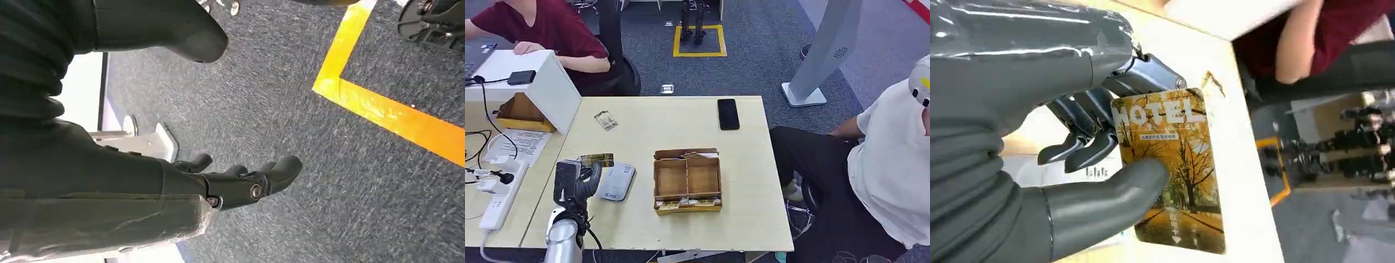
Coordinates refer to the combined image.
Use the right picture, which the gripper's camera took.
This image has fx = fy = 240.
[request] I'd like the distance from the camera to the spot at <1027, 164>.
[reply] 19.5 cm
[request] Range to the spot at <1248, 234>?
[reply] 37.6 cm
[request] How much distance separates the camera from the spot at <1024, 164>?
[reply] 19.4 cm
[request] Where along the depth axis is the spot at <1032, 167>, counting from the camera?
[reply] 19.7 cm
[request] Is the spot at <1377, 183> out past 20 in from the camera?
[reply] yes
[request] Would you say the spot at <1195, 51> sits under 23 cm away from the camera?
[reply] no
